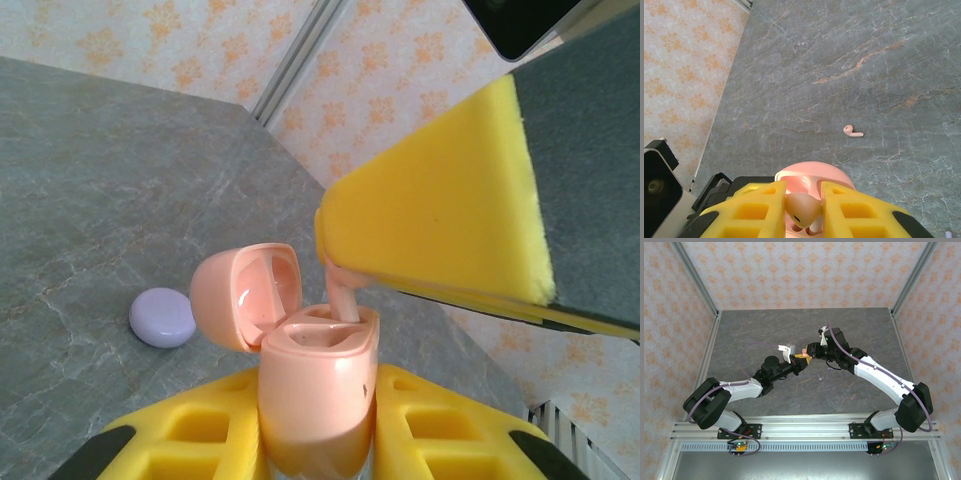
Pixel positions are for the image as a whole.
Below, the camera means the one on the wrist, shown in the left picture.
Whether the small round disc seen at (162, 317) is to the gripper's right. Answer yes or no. No.
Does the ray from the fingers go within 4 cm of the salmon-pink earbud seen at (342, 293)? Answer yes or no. Yes.
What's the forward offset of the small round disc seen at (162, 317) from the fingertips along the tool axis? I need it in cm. Looks like 16.1 cm.
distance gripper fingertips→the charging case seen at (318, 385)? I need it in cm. 3.1 cm from the fingertips.
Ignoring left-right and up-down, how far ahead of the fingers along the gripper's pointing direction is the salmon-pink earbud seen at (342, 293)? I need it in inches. Close to 0.2 in.
